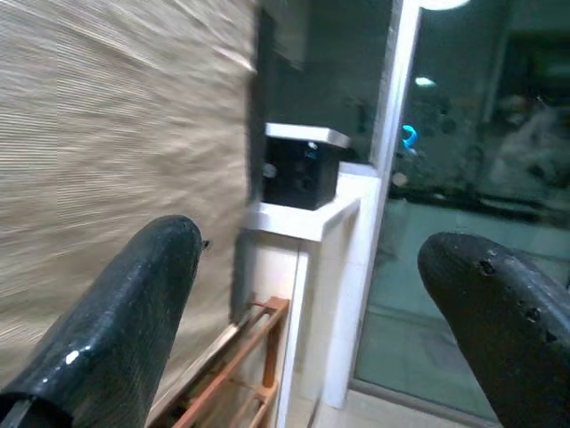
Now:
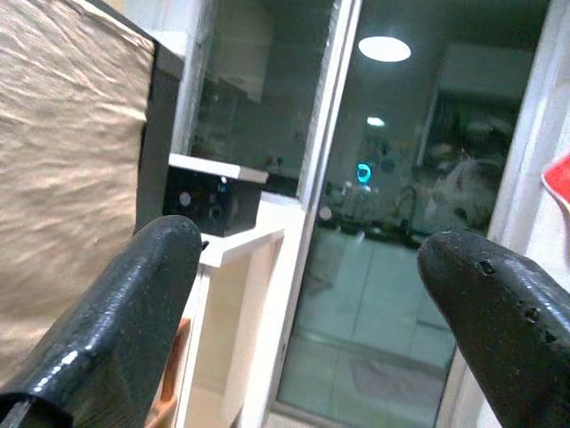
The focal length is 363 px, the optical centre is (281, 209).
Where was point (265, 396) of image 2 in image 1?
[346, 373]
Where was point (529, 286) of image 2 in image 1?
on the gripper
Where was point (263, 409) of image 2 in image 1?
[344, 386]
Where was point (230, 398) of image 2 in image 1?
[314, 377]
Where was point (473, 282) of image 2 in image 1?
on the gripper
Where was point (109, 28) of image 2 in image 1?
out of view
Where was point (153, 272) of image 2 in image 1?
on the gripper
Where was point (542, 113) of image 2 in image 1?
out of view
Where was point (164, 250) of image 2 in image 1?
on the gripper
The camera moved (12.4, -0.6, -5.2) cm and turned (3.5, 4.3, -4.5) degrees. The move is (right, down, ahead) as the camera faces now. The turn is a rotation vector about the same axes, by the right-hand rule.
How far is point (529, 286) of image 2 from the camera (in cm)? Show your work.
Match in image 1: it moves with the camera, so can't triangulate
Depth by eye ≈ 6.7 cm
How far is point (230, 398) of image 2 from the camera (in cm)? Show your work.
Match in image 1: (314, 377)
Lens distortion: small
With the camera's turn undone = (314, 377) rotated by (-3.5, -4.3, 4.5) degrees = (273, 405)
Parallax in x = 273 - 230 = 43 px
Pixels from centre = 273 - 281 = -8 px
Depth = (focal length · move right - pixels from centre · move ahead) / parallax = (363 · 12.4 - (-8) · (-5.2)) / 43 = (4501.2 - 41.6) / 43 = 4459.6 / 43 = 103.7 cm
